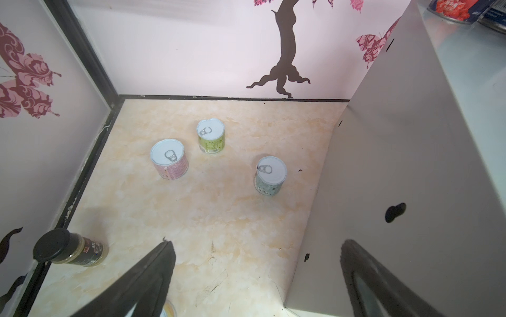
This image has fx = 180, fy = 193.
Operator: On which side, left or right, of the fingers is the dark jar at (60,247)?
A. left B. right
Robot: A.
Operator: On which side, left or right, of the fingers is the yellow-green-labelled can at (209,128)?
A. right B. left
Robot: B.
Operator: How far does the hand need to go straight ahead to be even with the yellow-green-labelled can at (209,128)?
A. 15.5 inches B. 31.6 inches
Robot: A.
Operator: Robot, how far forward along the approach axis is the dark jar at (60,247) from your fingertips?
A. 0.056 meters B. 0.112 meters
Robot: B.
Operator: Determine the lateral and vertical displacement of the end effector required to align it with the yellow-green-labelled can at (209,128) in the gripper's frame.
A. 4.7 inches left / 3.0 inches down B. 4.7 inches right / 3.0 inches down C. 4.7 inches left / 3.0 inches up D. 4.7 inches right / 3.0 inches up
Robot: A.
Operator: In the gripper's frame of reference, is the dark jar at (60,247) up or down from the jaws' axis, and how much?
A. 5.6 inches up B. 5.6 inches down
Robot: B.
